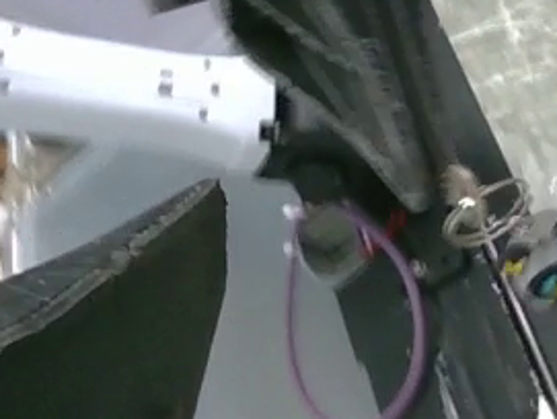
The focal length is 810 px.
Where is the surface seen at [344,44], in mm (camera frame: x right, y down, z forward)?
(16, -40, 194)

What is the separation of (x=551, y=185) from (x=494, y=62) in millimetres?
117

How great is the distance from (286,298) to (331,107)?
18.41 inches

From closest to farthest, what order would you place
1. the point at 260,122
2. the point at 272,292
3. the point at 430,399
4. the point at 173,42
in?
1. the point at 260,122
2. the point at 430,399
3. the point at 272,292
4. the point at 173,42

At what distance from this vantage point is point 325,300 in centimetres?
64.7

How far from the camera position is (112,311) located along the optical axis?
10.4 centimetres

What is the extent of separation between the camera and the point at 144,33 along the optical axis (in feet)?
2.798

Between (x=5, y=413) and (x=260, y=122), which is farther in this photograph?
(x=260, y=122)

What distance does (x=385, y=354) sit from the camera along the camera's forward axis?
0.590 m

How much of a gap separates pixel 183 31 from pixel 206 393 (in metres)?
0.366

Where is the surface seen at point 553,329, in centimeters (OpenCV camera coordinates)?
(17.5, 7.8, 50.8)

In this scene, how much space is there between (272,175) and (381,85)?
13.61 inches

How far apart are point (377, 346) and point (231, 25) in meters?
0.409

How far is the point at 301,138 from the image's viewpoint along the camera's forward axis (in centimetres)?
51.1

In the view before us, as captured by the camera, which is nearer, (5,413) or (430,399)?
(5,413)

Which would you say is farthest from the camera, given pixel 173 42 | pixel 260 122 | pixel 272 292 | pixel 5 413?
pixel 173 42

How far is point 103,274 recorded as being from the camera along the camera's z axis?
0.346 feet

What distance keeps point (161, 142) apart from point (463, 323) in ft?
0.764

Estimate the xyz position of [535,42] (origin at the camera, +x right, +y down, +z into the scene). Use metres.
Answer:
(0.189, -0.123, 0.571)

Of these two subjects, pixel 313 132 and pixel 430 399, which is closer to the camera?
pixel 313 132

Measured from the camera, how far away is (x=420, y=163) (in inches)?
7.69

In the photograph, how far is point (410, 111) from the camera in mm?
193

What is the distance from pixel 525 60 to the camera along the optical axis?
57.3cm
